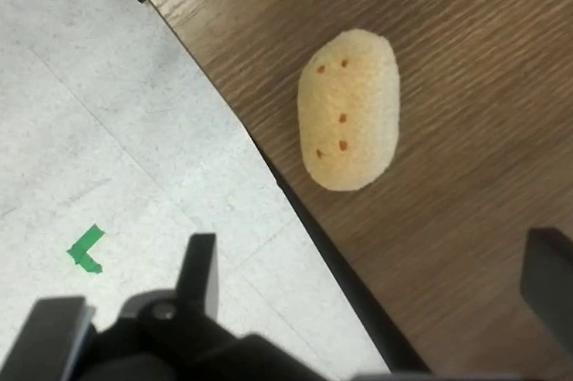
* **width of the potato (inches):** 1.5
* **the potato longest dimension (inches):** 2.4
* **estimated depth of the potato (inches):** 8.0
